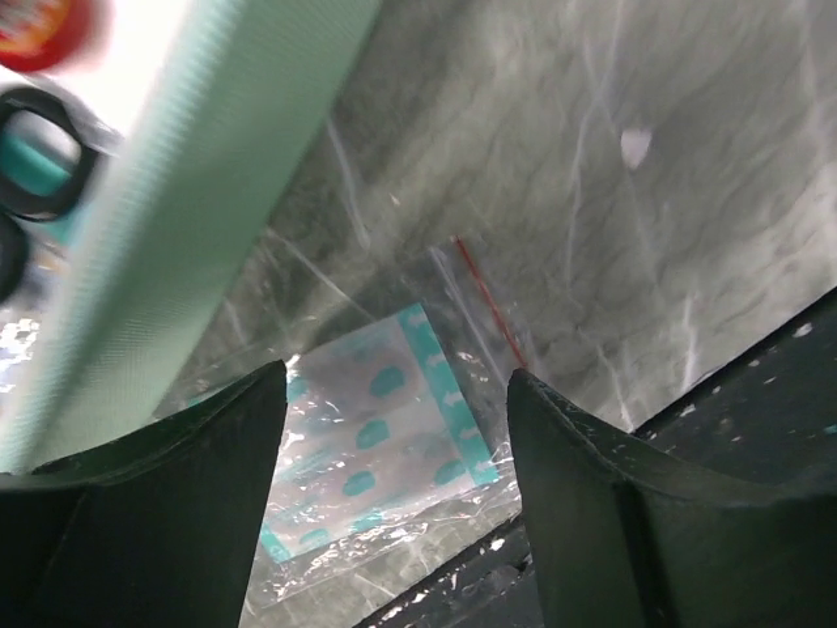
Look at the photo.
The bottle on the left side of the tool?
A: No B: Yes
B: Yes
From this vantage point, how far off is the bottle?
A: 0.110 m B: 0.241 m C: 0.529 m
A: 0.110 m
